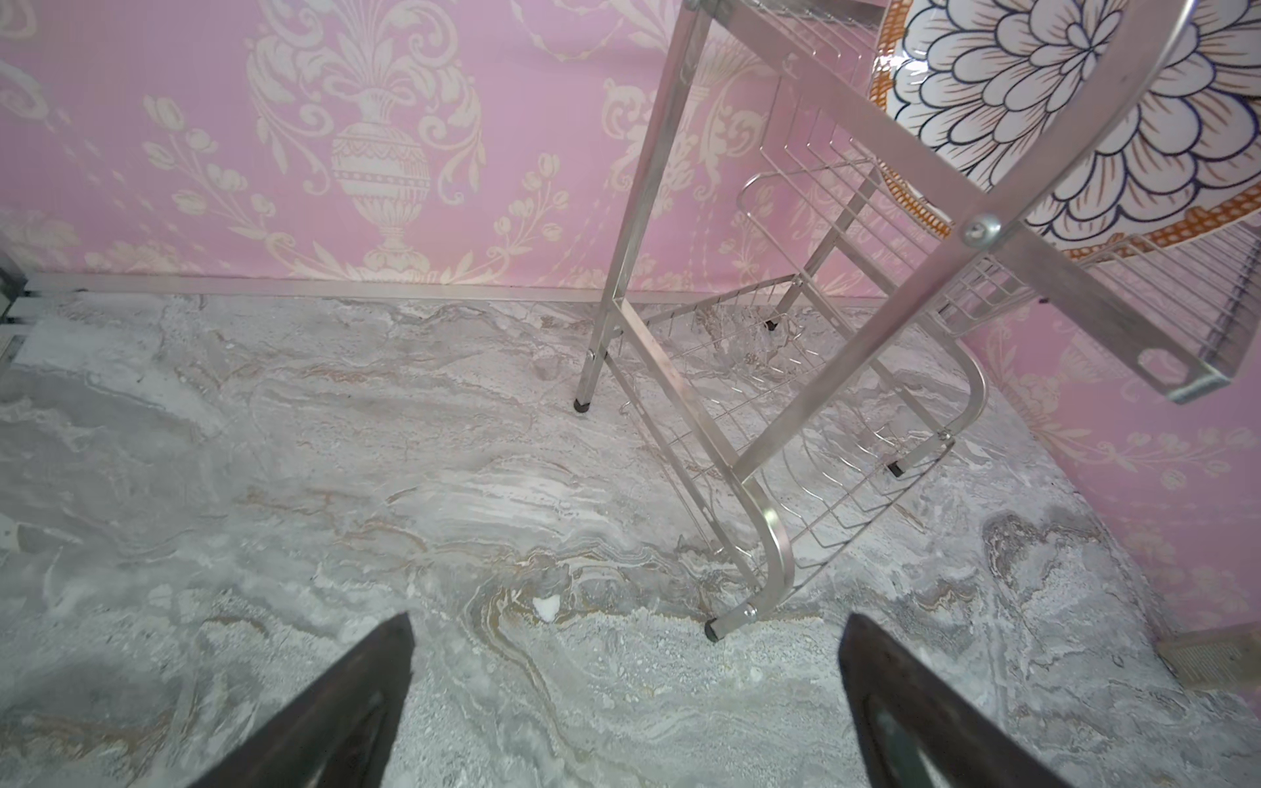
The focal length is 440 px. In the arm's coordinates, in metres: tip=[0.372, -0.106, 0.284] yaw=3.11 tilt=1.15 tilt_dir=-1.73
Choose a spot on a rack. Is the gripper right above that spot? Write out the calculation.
Rack: at (795, 431)
Going straight down, the gripper lands at: (510, 722)
Error right in the image ≈ 0.110 m
Error up in the image ≈ 0.105 m
Image right, in the arm's axes = (cos(yaw), sin(yaw)) = (cos(3.11), sin(3.11)) = (-1.000, 0.032)
Image up, in the arm's axes = (-sin(yaw), cos(yaw)) = (-0.032, -1.000)
Move = error right × image right + error up × image up = 0.110 × (-1.000, 0.032) + 0.105 × (-0.032, -1.000) = (-0.113, -0.101) m
Goal = tip + move = (0.372, -0.106) + (-0.113, -0.101) = (0.259, -0.207) m
Distance to move = √((-0.113)² + (-0.101)²) = 0.152 m
Lined up (within 0.02 m)? 0.152 ≥ 0.02, so no
